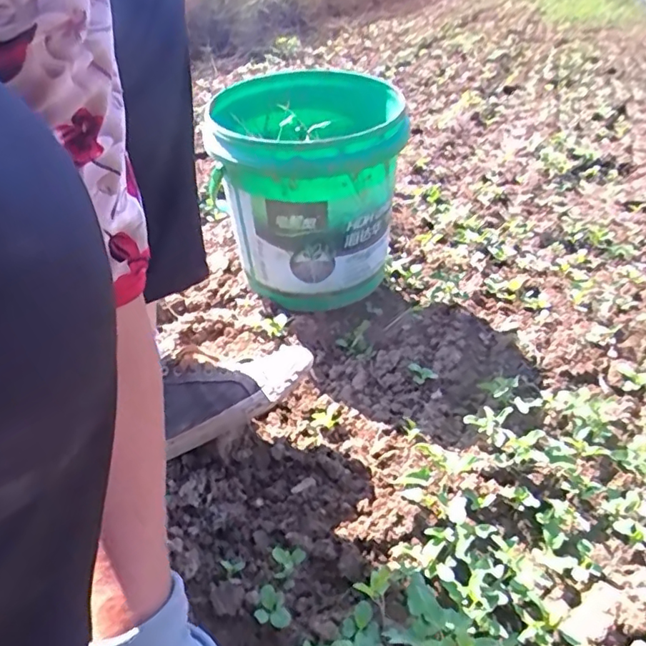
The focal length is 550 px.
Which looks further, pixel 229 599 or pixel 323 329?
pixel 323 329

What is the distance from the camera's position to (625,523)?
0.524m

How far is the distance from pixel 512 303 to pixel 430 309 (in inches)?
4.89

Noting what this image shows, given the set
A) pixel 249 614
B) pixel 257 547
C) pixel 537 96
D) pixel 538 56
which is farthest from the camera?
pixel 538 56

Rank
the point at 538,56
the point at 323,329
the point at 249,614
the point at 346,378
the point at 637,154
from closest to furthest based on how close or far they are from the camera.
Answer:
the point at 249,614
the point at 346,378
the point at 323,329
the point at 637,154
the point at 538,56

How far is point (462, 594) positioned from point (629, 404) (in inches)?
13.56

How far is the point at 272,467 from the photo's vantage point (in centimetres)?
57.8

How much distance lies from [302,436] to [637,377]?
0.405 meters

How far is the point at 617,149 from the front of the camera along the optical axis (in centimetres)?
129.2

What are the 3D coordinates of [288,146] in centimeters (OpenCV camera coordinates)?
(-3.9, -19.6, 61.3)

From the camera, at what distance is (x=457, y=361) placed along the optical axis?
69.5 centimetres

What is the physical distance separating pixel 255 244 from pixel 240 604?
1.451 feet

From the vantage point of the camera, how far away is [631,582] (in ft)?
1.601

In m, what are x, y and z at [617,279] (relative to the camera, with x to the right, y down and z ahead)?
(0.465, -0.068, 0.871)

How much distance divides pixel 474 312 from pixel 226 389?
1.401ft

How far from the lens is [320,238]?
27.58 inches

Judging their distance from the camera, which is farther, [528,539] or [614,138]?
[614,138]

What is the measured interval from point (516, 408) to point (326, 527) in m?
0.253

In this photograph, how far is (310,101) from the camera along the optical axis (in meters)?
0.812

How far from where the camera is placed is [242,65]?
214.0cm

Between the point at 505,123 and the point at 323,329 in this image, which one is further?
the point at 505,123

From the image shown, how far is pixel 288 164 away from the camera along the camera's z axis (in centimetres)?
62.9

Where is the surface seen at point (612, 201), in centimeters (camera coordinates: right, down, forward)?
(59.0, -24.7, 112.3)
